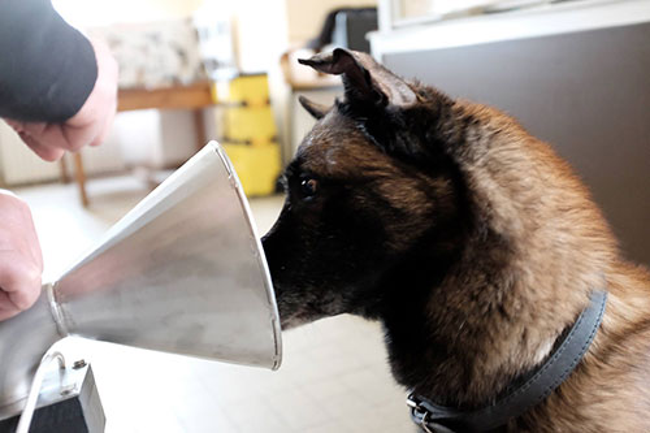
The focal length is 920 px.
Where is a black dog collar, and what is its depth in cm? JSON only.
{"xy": [524, 390], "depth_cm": 79.4}
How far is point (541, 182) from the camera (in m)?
0.81
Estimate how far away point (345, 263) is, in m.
0.82
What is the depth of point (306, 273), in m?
0.82
